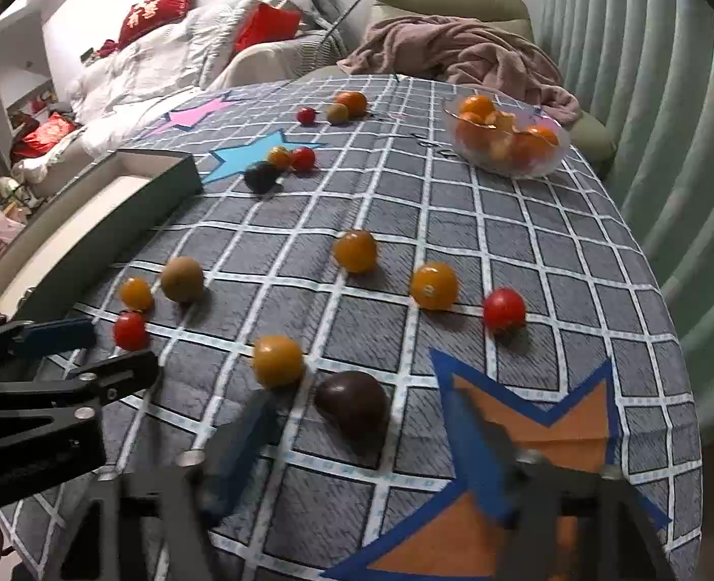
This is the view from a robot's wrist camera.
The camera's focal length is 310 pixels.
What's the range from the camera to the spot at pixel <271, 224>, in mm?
About 201 mm from the camera.

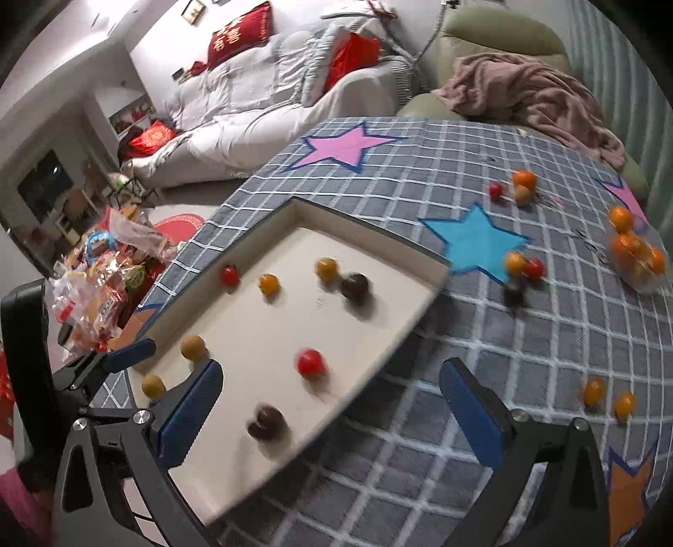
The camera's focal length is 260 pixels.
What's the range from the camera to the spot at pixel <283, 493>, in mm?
About 146 mm from the camera.

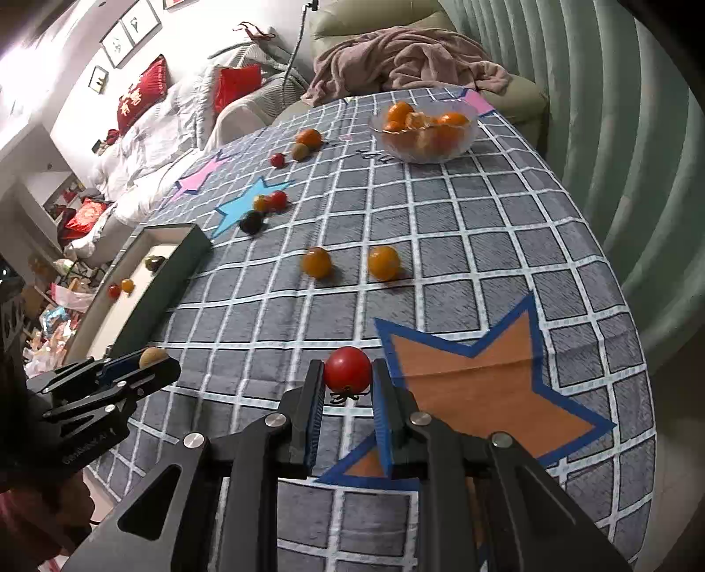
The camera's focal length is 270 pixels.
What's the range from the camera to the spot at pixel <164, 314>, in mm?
About 250 mm from the camera.

